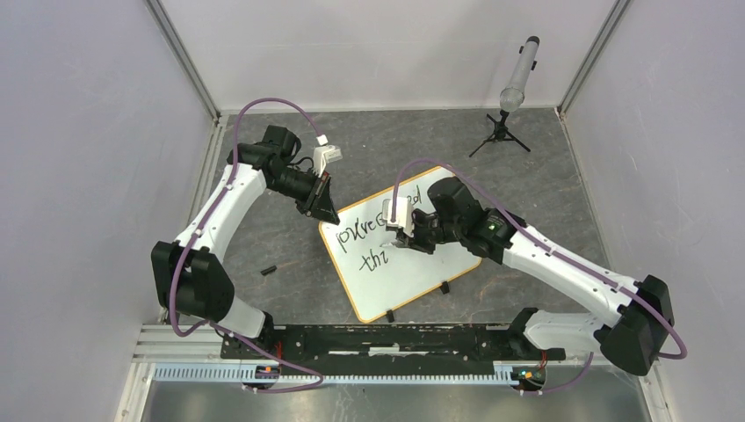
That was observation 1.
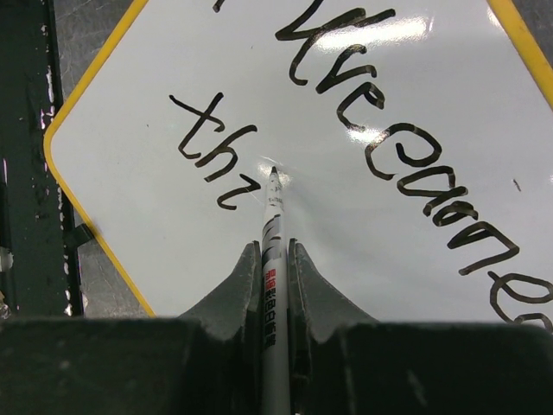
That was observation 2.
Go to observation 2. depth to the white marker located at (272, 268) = 11.2cm
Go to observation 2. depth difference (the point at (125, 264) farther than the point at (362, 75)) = 11.6cm
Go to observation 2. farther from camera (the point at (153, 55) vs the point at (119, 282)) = The point at (119, 282)
